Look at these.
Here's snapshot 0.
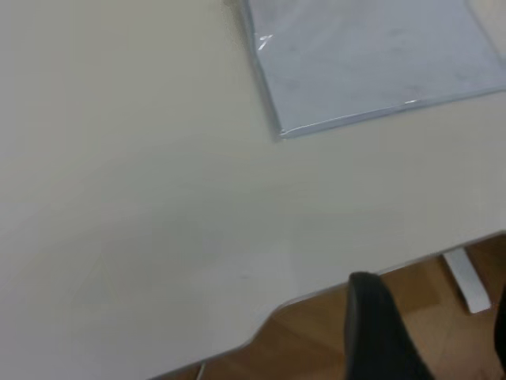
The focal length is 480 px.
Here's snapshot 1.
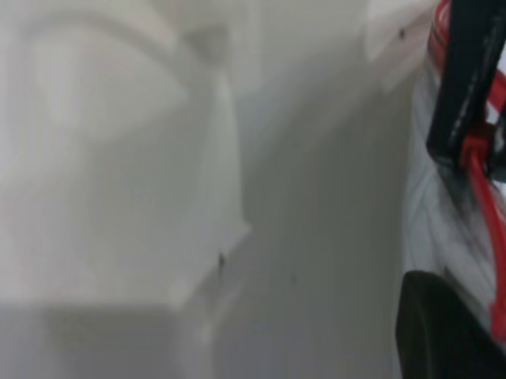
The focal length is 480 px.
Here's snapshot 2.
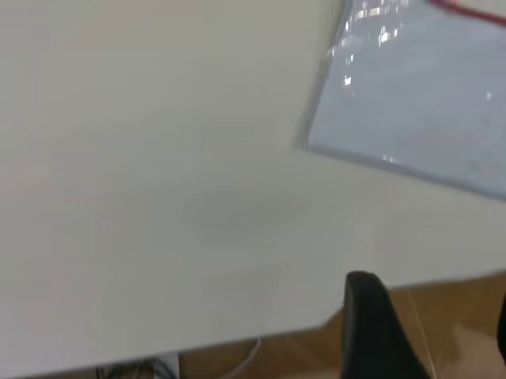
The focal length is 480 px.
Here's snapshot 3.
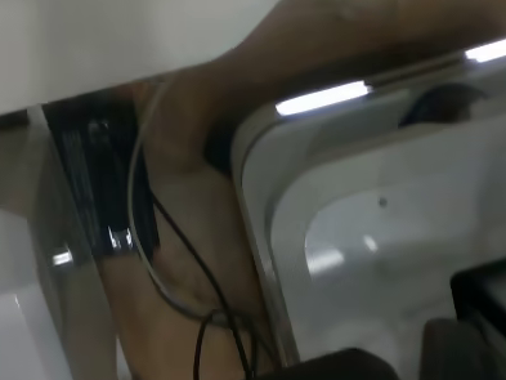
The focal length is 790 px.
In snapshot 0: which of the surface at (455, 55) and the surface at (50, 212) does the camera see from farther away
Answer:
the surface at (455, 55)
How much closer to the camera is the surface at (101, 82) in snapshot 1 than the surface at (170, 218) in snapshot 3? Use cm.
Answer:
115.5 cm
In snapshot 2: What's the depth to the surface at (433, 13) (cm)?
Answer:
60.3 cm
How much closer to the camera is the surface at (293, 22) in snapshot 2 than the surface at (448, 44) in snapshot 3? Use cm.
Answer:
75.9 cm
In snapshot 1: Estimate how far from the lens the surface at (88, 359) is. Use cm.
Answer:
16.4 cm
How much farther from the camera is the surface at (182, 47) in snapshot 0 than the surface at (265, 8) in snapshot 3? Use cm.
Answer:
22.3 cm
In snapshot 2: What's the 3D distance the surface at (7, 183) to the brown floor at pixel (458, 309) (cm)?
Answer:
132.0 cm
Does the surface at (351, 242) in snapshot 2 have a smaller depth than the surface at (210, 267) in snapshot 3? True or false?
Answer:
true
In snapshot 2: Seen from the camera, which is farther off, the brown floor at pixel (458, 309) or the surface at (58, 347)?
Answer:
the brown floor at pixel (458, 309)
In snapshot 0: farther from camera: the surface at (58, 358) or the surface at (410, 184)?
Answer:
the surface at (410, 184)
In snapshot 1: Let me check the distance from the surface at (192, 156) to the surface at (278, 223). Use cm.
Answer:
4.7 cm
